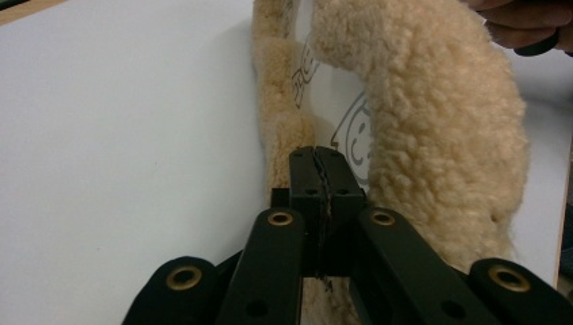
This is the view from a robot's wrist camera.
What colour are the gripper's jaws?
Black
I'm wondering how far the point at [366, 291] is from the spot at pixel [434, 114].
Approximately 5.3cm
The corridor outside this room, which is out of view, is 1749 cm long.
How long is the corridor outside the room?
The corridor is 1749 cm long.
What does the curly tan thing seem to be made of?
It seems to be made of a fluffy, fleece-like fabric.
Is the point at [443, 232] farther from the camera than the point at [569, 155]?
No
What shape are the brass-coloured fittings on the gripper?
They are round, like small rings.
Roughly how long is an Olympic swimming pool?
An Olympic swimming pool is 50 metres long.
